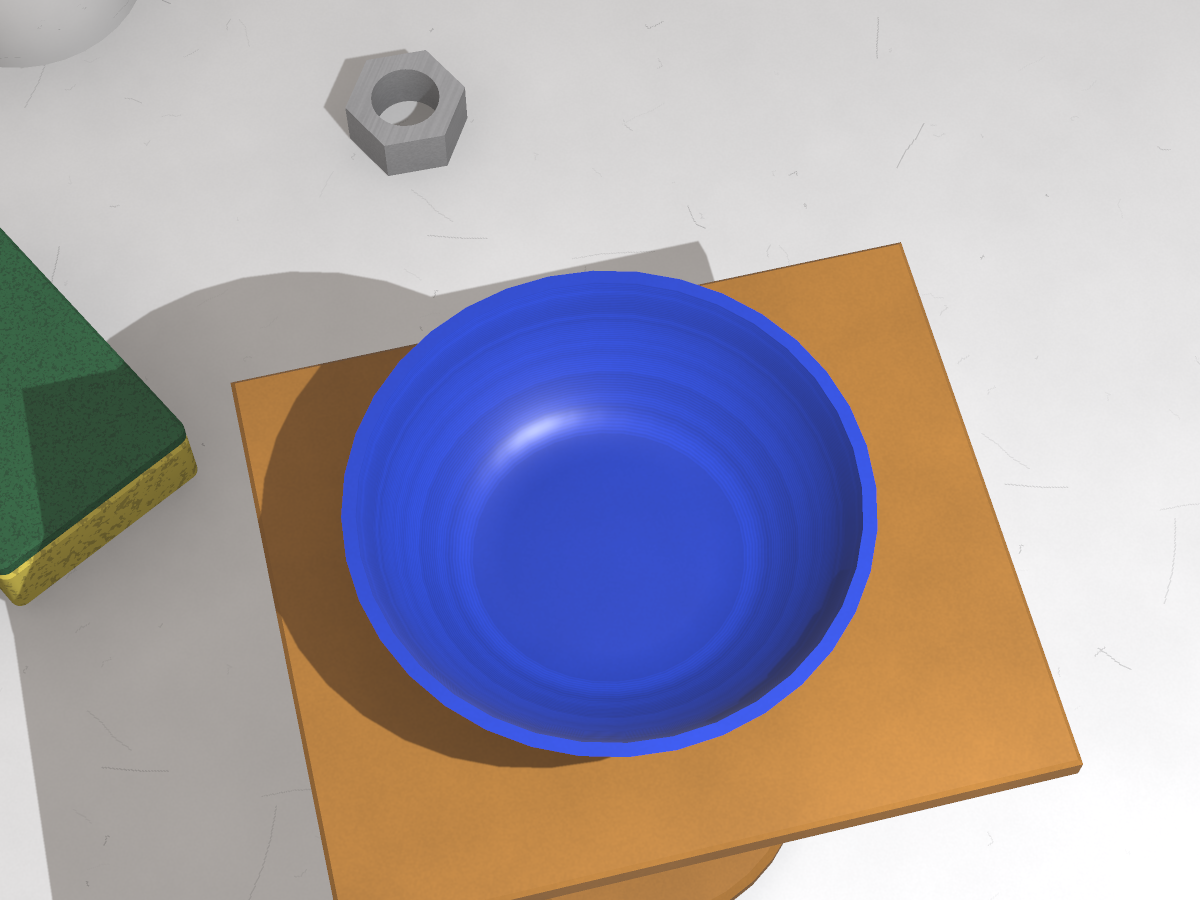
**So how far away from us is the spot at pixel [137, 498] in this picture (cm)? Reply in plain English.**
The z-distance from the camera to the spot at pixel [137, 498] is 67.2 cm.

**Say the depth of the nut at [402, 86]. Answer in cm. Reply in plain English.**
The estimated depth of the nut at [402, 86] from the camera is 74.0 cm.

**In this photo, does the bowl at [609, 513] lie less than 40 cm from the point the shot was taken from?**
no

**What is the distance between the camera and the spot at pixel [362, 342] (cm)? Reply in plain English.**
From where the picture was taken, the spot at pixel [362, 342] is about 70.9 cm away.

